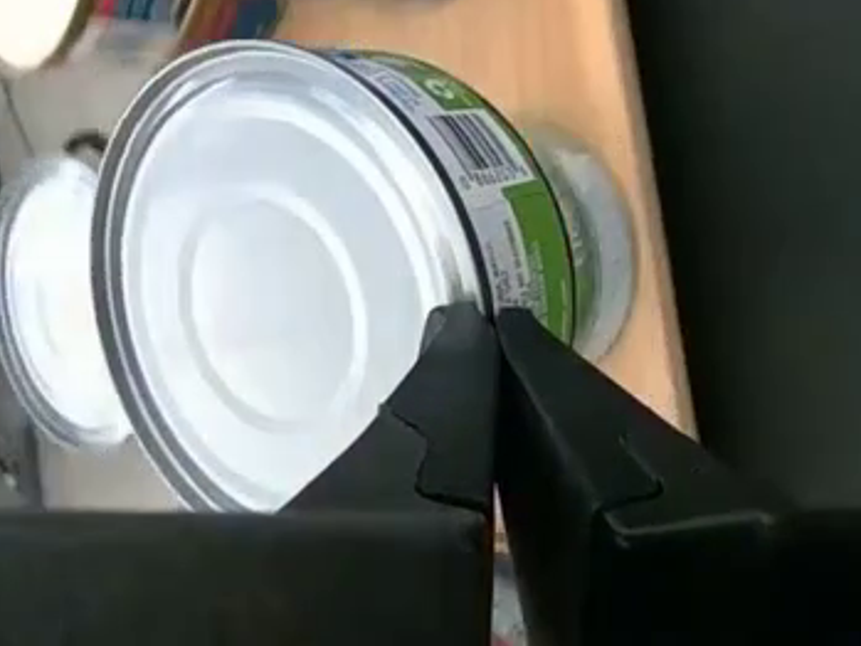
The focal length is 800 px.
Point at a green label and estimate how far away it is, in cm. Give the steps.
Location: (541, 252)
Opposite edges: (405, 58), (576, 330)
Apparent span = sqrt((576 - 405)^2 + (330 - 58)^2) = 321 px
True span ≈ 5.4 cm
Depth = focal length * true span / apparent span = 800 * 5.4 / 321 = 13.5 cm
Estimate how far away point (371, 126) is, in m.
0.117
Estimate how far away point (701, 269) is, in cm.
26.1
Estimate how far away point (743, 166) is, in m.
0.250
